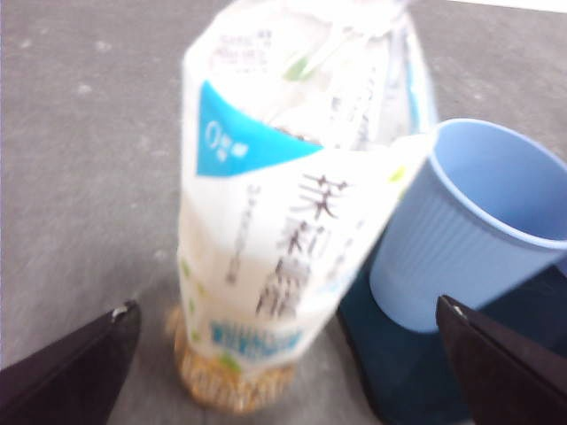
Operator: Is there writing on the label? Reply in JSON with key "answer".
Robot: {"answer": "yes"}
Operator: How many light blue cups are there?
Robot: Just one.
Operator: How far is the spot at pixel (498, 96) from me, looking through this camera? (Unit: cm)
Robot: 49.1
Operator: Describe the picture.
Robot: A bottle with a mostly white label stands on a grey surface beside a light blue cup lying tilted on a dark object, with dark gripper fingers at the lower edges.
